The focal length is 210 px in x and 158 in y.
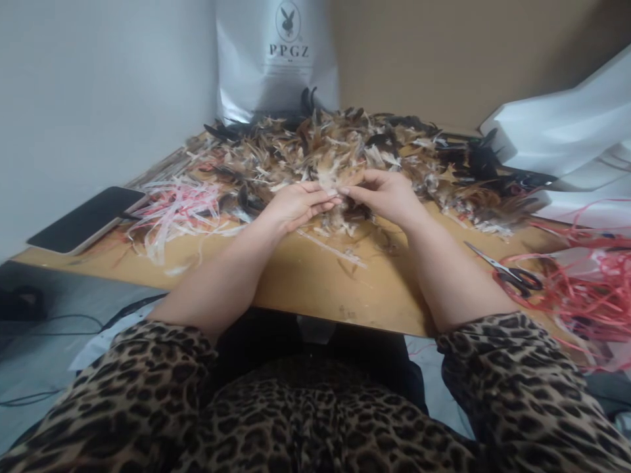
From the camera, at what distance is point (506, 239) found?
396 millimetres

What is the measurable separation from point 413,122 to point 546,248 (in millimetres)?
530

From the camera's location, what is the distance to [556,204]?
40.0 centimetres

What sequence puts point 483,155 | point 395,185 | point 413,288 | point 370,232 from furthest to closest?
point 483,155, point 370,232, point 413,288, point 395,185

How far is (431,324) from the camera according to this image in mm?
290

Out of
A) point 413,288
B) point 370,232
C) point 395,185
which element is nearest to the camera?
point 395,185

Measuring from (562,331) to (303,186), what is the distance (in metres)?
0.47

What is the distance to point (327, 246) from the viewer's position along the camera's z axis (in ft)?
1.15

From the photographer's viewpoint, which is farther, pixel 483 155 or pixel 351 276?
pixel 483 155

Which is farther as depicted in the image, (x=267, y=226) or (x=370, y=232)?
(x=370, y=232)

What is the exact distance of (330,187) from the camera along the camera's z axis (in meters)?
0.30

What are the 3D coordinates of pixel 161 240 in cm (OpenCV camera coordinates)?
(-24.1, 0.7, 32.6)

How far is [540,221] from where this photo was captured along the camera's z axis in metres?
0.40

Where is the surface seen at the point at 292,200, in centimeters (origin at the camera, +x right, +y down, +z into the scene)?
(-3.2, -6.5, 28.1)

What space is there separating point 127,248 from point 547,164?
3.021ft

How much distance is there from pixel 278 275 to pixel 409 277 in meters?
0.20

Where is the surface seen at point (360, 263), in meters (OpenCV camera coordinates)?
(0.074, 0.058, 0.337)

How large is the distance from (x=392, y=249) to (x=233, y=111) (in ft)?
1.81

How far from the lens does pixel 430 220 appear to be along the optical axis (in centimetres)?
25.1

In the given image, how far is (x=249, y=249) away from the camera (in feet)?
0.84

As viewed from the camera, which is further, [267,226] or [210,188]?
[210,188]

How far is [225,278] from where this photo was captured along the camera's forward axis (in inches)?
9.49

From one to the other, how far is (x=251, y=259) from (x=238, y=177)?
0.817 ft
